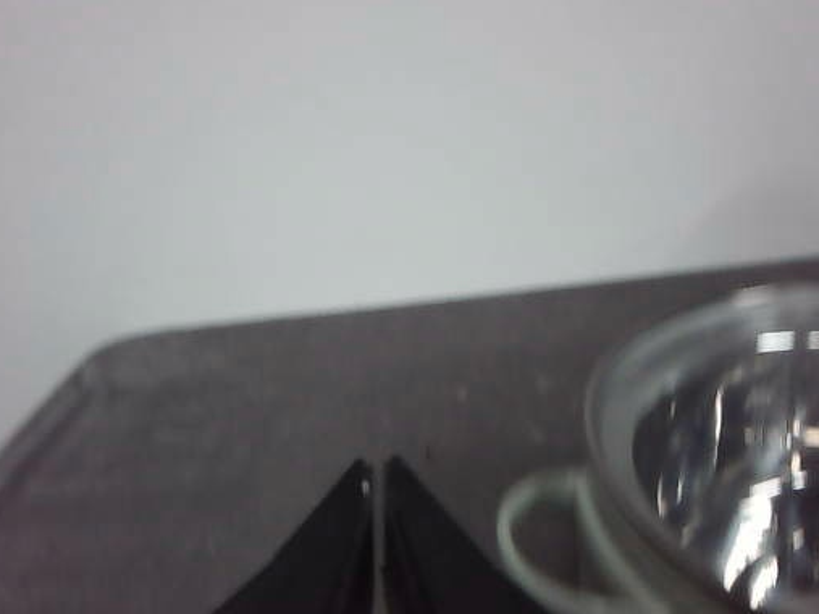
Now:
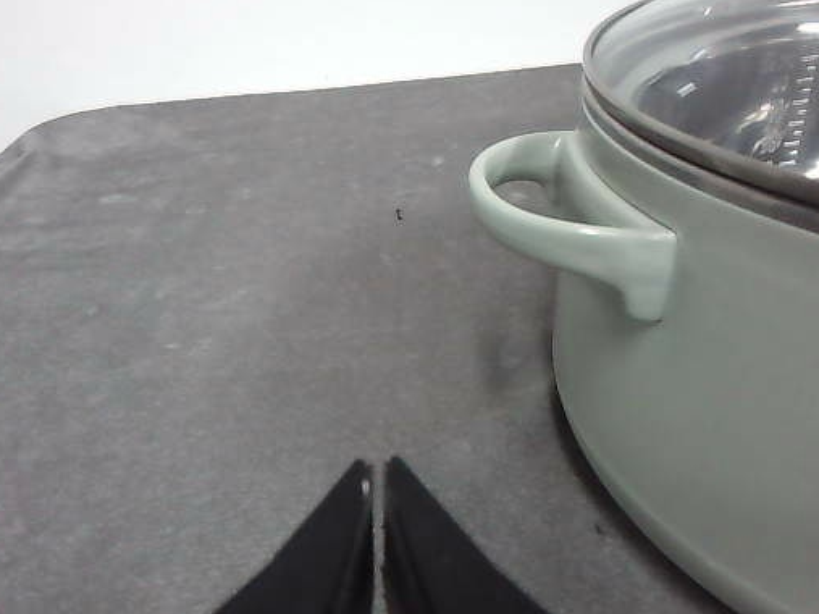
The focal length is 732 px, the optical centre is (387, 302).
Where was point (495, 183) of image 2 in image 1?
[518, 526]
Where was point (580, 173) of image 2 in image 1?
[590, 528]
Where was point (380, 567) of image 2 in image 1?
on the gripper
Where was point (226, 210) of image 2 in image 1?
[270, 449]
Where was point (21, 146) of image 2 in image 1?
[82, 377]
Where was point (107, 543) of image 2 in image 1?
out of view
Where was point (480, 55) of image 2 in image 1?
[495, 279]
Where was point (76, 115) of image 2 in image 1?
[130, 338]
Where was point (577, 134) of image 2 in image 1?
[587, 482]
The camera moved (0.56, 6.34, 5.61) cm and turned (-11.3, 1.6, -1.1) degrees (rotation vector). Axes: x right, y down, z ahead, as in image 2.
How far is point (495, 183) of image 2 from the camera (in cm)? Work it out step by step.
Same point in image 1: (518, 526)
Lens distortion: small
Without the rotation = (518, 526) rotated by (11.3, -1.6, 1.1) degrees = (489, 377)
Disparity in y = 377 − 183 = 194 px
Pixels from centre = 377 − 302 = 75 px
Depth = (focal length × move down − pixels from centre × move ahead) ÷ disparity = (732 × 6.34 − 75 × 5.61) ÷ 194 = (4640.88 − 420.75) ÷ 194 = 4220.13 ÷ 194 = 21.8 cm
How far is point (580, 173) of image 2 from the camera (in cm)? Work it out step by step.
Same point in image 1: (590, 528)
Lens distortion: small
Without the rotation = (590, 528) rotated by (11.3, -1.6, 1.1) degrees = (558, 380)
Disparity in y = 380 − 173 = 207 px
Pixels from centre = 380 − 302 = 78 px
Depth = (focal length × move down − pixels from centre × move ahead) ÷ disparity = (732 × 6.34 − 78 × 5.61) ÷ 207 = (4640.88 − 437.58) ÷ 207 = 4203.3 ÷ 207 = 20.3 cm
